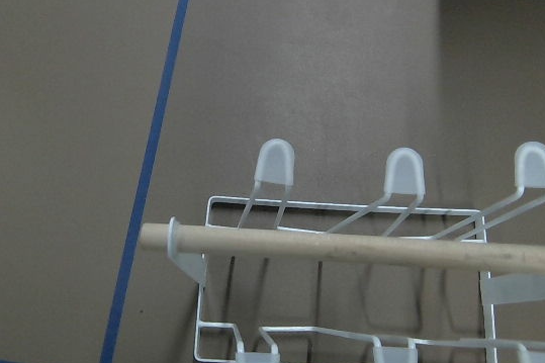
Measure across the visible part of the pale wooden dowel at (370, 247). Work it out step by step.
Actual span ≈ 1.2 cm
Endpoints: (370, 262), (371, 237)
Apparent span = √((371 − 370)² + (262 − 237)²) = 25 px
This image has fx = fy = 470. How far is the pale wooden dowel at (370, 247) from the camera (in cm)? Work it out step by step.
Distance from the camera = focal length × actual span ÷ apparent span = 470 × 1.2 ÷ 25 = 22.6 cm
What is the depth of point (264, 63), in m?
0.446
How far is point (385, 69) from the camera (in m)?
0.441
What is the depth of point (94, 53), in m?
0.455
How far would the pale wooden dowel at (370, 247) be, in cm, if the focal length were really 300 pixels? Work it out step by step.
Distance from the camera = focal length × actual span ÷ apparent span = 300 × 1.2 ÷ 25 = 14.4 cm
